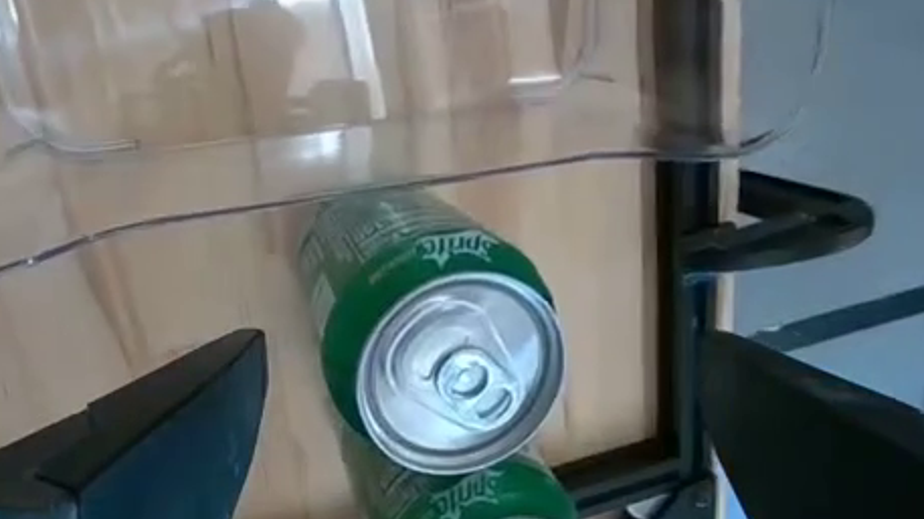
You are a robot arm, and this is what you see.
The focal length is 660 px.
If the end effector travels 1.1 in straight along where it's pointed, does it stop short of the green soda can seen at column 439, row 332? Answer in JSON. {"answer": true}
